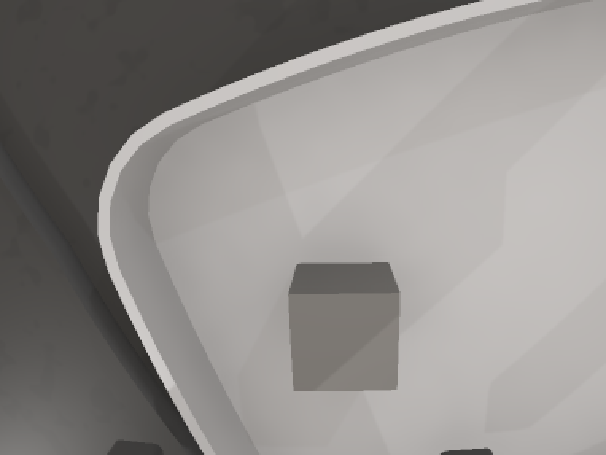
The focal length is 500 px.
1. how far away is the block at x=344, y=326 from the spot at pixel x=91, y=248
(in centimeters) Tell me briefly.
It's about 6.2 centimetres.
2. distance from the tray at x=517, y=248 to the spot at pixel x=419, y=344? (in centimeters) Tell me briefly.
Roughly 3.0 centimetres.
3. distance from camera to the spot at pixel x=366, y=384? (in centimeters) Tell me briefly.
Estimated at 8.7 centimetres.
